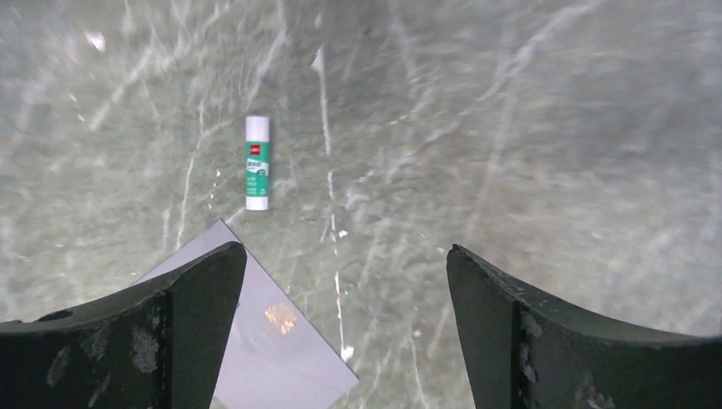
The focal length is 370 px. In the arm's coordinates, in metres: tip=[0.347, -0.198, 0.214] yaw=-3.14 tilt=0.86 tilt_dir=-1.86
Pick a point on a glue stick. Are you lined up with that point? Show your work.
Glue stick: pixel (257, 163)
Going straight down, the gripper lands at: (284, 208)
Offset right in the picture ≈ -0.026 m
Offset up in the picture ≈ 0.041 m
Picture right, in the arm's axes = (cos(yaw), sin(yaw)) = (cos(-3.14), sin(-3.14)) = (-1.000, -0.002)
Picture up, in the arm's axes = (-sin(yaw), cos(yaw)) = (0.002, -1.000)
Move = offset right * picture right + offset up * picture up = -0.026 * (-1.000, -0.002) + 0.041 * (0.002, -1.000) = (0.026, -0.041) m
New position = tip + move = (0.347, -0.198) + (0.026, -0.041) = (0.373, -0.239) m
Length of the move = sqrt(0.026^2 + (-0.041)^2) = 0.049 m
Lined up (within 0.02 m)? 0.049 >= 0.02, so no
